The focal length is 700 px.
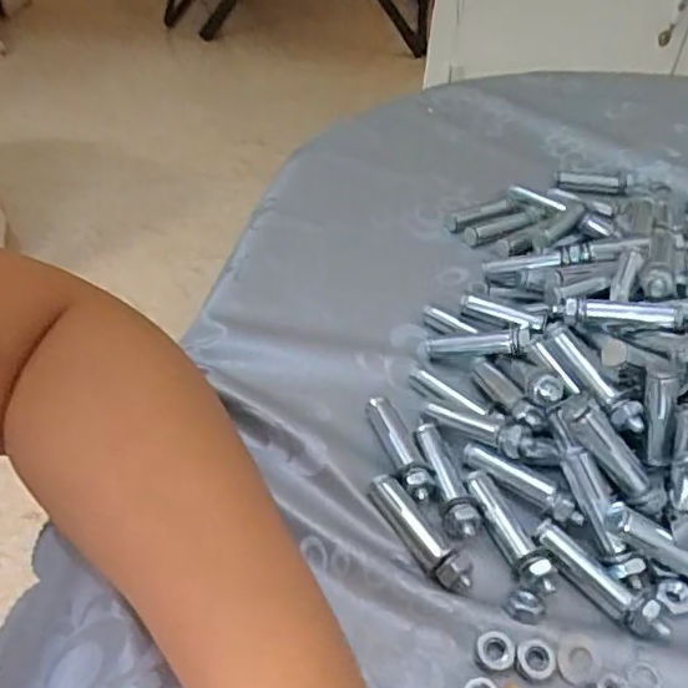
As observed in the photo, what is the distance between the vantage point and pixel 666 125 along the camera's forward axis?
22.14 inches

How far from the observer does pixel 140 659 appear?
240 mm

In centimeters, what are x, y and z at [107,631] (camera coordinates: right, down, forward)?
(-8.3, 10.1, 24.8)

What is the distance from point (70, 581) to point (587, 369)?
0.23 m

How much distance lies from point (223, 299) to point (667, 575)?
248mm

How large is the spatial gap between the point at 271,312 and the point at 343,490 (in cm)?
12.0

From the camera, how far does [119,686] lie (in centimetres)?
23.3

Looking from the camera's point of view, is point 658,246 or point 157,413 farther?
point 658,246

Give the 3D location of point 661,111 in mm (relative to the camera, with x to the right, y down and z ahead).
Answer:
(260, -191, 577)

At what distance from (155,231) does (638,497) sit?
5.263ft

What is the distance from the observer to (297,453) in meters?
0.31

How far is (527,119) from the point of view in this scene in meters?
0.55

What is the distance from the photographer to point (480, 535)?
282mm

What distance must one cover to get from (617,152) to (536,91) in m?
0.11

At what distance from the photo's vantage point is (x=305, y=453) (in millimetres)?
305

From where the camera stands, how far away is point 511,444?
0.951ft

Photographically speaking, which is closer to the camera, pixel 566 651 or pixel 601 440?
pixel 566 651

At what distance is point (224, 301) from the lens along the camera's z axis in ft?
1.26

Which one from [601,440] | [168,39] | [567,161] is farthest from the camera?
[168,39]

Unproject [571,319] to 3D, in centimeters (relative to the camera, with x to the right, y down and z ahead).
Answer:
(10.7, -1.1, 32.9)

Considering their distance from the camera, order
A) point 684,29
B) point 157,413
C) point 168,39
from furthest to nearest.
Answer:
point 168,39 > point 684,29 > point 157,413

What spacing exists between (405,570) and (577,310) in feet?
0.47

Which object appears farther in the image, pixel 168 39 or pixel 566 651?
pixel 168 39
